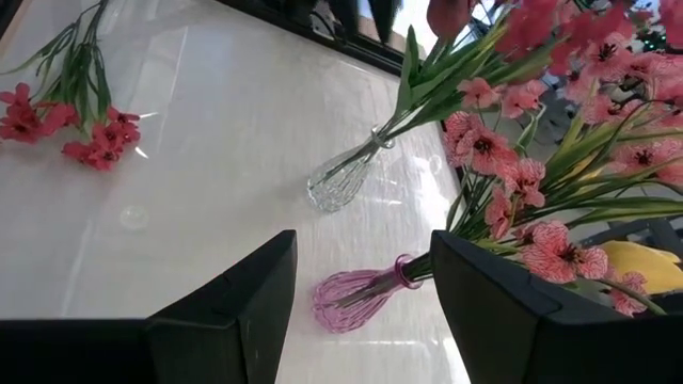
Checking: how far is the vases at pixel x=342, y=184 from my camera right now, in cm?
48.9
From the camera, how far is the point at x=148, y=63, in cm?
48.7
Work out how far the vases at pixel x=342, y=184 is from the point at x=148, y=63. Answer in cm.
32.4
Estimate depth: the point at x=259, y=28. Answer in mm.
646
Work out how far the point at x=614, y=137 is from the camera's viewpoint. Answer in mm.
218
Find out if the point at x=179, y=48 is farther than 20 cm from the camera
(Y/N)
Y
